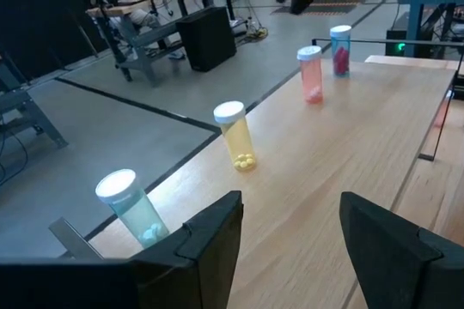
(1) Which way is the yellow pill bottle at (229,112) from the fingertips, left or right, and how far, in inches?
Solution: left by 1.7in
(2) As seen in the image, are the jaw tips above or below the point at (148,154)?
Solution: below
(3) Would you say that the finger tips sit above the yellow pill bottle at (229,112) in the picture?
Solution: no
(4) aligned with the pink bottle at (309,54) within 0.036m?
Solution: no
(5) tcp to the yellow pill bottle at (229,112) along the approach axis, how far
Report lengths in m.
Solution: 0.133m
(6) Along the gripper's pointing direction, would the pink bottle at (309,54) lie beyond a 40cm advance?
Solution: no
